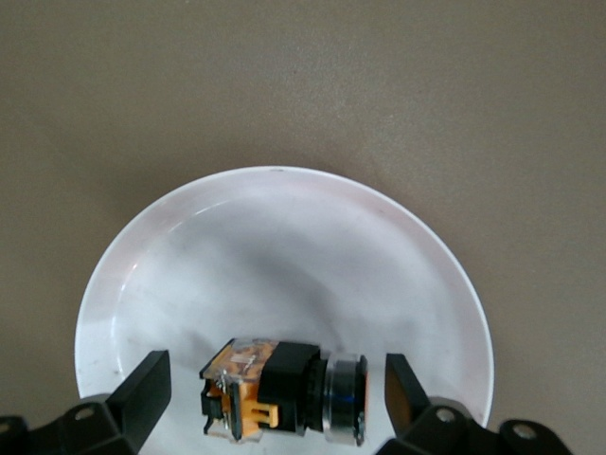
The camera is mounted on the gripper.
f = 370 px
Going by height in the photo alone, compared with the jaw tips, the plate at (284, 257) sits higher.
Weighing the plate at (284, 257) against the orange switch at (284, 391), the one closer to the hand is the orange switch.
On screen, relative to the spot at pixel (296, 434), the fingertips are higher.
